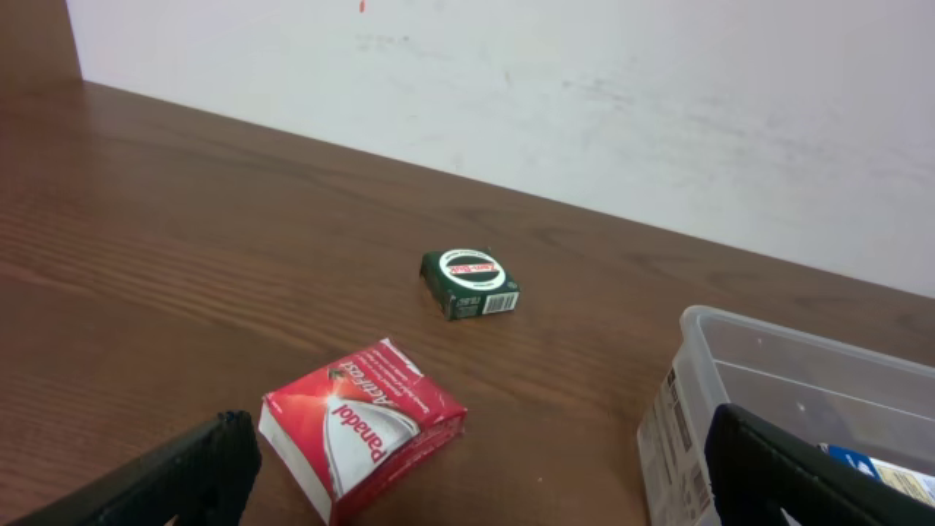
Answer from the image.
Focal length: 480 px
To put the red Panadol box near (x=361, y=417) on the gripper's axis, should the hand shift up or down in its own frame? down
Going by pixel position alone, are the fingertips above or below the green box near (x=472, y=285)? below
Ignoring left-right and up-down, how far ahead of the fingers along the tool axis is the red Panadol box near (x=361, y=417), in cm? roughly 11 cm
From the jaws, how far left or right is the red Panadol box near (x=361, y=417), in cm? 5 cm left
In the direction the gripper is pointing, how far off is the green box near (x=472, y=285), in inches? roughly 10 in
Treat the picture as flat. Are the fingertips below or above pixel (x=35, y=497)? above
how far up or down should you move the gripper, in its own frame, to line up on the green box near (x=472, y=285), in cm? 11 cm down
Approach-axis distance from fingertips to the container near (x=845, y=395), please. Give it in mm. roughly 158 mm
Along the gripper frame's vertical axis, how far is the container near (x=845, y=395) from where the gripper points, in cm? 13 cm down
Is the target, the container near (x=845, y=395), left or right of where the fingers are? right
